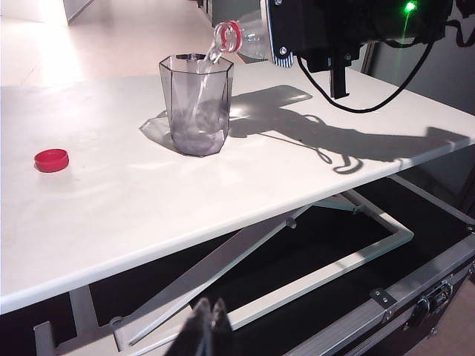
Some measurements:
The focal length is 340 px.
1. Imagine looking back at the camera from the far side of the scene. Would the mug be on your right or left compared to the small red cap near (x=51, y=159)?
Left.
2. In this photo, which way should my eyes move to go from the small red cap near (x=51, y=159) to the mug, right or left?
Right.
